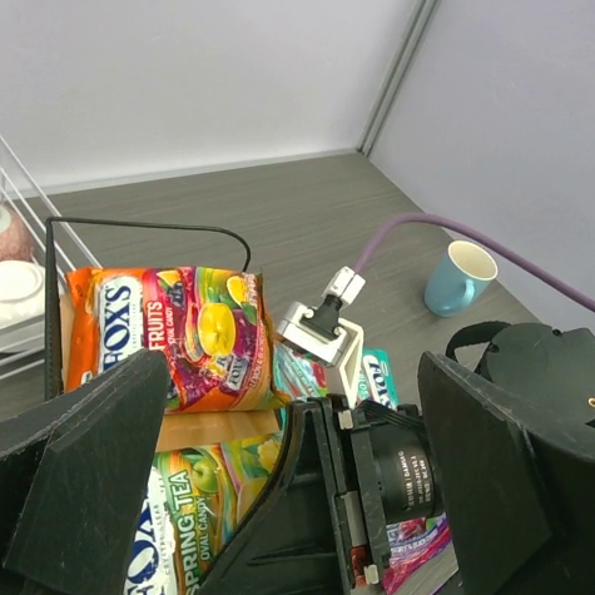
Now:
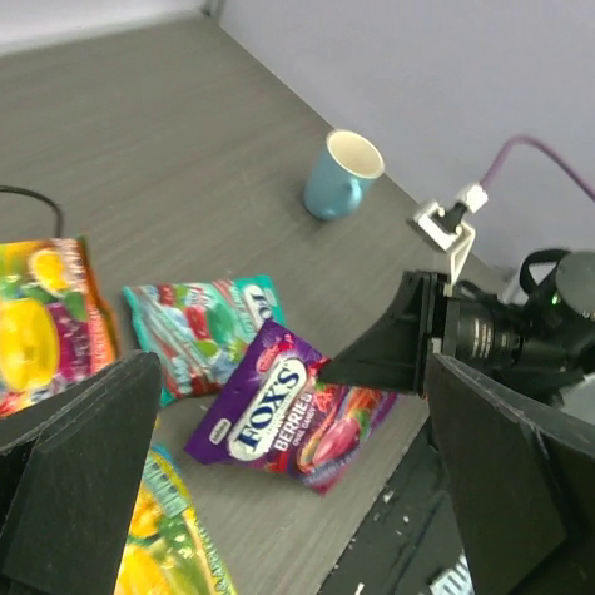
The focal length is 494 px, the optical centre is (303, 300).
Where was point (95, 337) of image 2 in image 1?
[259, 336]
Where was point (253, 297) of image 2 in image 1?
[370, 364]
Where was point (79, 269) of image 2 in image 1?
[255, 293]
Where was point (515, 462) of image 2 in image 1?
on the gripper
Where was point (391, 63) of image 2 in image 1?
[512, 192]
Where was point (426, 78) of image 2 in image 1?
[544, 205]
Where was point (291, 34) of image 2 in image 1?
[426, 168]
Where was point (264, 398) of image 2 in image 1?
hidden
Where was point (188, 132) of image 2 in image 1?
[333, 234]
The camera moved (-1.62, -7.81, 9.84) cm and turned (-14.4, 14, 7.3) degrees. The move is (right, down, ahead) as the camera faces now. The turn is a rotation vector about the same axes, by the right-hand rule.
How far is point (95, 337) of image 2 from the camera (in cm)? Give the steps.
Same point in image 1: (259, 336)
Lens distortion: small
Without the rotation = (259, 336) rotated by (14.4, -14, -7.3) degrees = (127, 223)
Disparity in y = 223 - 337 = -114 px
Pixels from centre = 223 - 300 = -77 px
Depth = (focal length × move down - pixels from centre × move ahead) / disparity = (494 × (-7.81) - (-77) × 9.84) / (-114) = (-3858.14 - (-757.68)) / (-114) = -3100.46 / (-114) = 27.2 cm
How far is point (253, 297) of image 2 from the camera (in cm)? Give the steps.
Same point in image 1: (370, 364)
Lens distortion: small
Without the rotation = (370, 364) rotated by (14.4, -14, -7.3) degrees = (248, 238)
Disparity in y = 238 - 297 = -59 px
Pixels from centre = 238 - 300 = -62 px
Depth = (focal length × move down - pixels from centre × move ahead) / disparity = (494 × (-7.81) - (-62) × 9.84) / (-59) = (-3858.14 - (-610.08)) / (-59) = -3248.06 / (-59) = 55.1 cm
